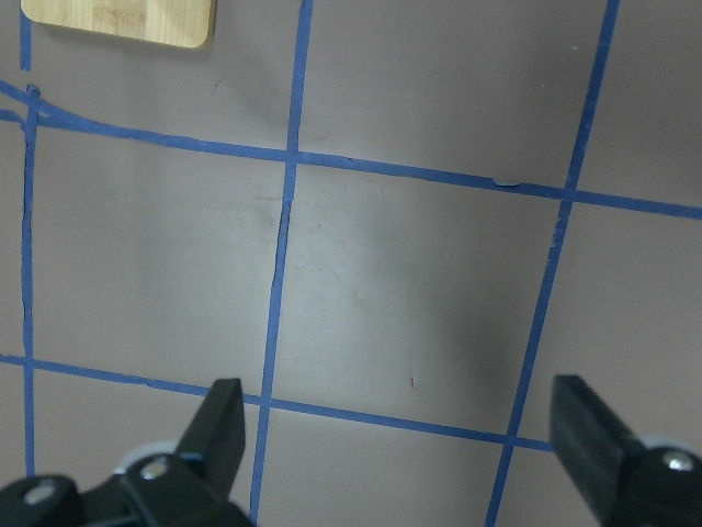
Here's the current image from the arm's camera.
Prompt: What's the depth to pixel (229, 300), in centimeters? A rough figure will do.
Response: about 48 cm

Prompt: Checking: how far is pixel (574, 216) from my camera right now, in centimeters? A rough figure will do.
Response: about 44 cm

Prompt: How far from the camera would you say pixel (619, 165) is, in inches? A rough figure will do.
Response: about 17 in

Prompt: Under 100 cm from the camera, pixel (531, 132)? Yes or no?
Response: yes

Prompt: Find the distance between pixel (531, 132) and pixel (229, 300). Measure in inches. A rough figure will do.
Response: about 12 in

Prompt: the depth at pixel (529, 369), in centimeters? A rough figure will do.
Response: about 47 cm

